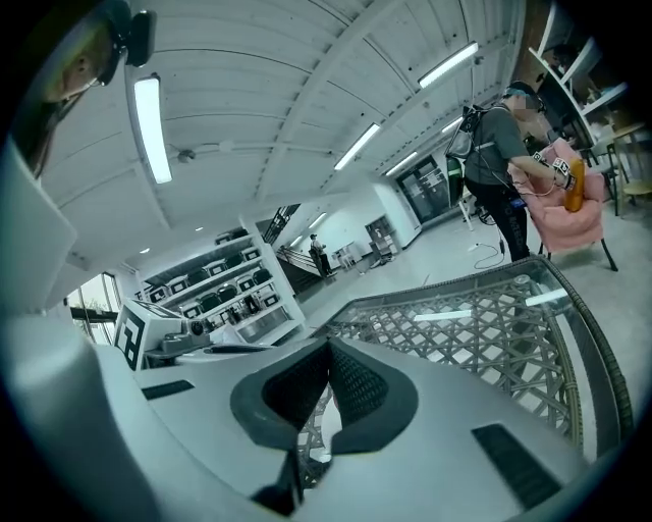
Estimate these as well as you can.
<question>The point at (249, 271) is how far from the camera?</question>
<answer>around 2.81 m</answer>
<question>Estimate the camera's range to the point at (406, 136).</question>
<answer>around 3.44 m</answer>
<question>I need to know which is nearer the camera, the point at (258, 298) or the point at (394, 241).</question>
<answer>the point at (258, 298)</answer>
<question>Measure the straight-line distance from the point at (249, 271) to the point at (306, 169).</question>
<answer>around 2.61 m</answer>
<question>What depth does the camera see the point at (215, 218) at?</question>
<answer>around 2.71 m</answer>
